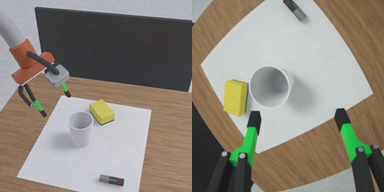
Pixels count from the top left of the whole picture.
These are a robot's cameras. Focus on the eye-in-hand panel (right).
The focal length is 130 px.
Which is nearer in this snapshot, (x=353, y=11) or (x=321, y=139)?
(x=353, y=11)

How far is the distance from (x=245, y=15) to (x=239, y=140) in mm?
389

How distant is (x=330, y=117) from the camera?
1.068 ft

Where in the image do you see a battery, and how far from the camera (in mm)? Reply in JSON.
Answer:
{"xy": [294, 9], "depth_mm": 263}

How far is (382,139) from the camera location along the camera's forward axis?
1.002 ft

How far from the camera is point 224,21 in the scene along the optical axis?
32.8 cm

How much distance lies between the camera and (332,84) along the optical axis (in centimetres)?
30.6

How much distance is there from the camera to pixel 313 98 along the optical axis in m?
0.324

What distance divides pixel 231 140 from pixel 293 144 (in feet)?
0.727

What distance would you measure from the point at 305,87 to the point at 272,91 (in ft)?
0.267

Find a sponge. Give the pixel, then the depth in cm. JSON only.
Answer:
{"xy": [235, 97], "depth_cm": 33.0}

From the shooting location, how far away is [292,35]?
11.77 inches

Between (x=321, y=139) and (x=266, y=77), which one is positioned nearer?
(x=266, y=77)

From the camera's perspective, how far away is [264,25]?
12.11 inches

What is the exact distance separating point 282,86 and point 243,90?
102mm

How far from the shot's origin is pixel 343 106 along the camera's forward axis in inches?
12.26

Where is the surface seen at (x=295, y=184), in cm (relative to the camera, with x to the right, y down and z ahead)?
(2.5, 31.7, 40.9)

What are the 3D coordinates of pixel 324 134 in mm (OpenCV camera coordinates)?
(97, 103, 340)
